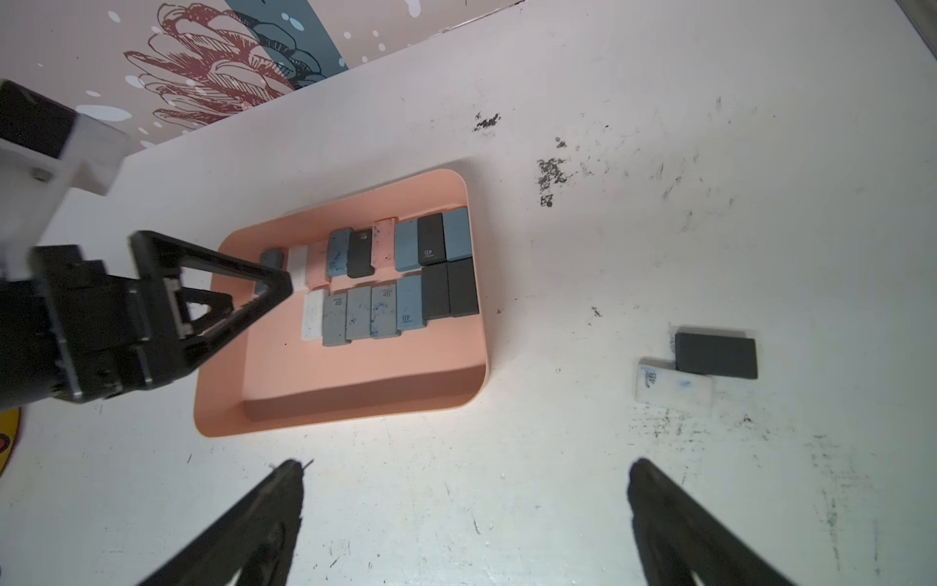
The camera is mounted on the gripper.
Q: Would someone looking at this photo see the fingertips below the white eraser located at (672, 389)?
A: Yes.
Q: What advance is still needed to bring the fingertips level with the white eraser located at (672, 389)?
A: 0.110 m.
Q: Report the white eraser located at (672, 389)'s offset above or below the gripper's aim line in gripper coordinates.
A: 0.068 m down.
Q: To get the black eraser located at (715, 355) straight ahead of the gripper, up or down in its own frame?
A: Down.
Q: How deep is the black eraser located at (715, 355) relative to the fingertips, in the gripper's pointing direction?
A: 0.119 m.
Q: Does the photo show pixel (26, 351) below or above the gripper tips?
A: Above.
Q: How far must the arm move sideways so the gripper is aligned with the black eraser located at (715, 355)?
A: 0.168 m right.
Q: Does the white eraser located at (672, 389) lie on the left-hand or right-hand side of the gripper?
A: Right.
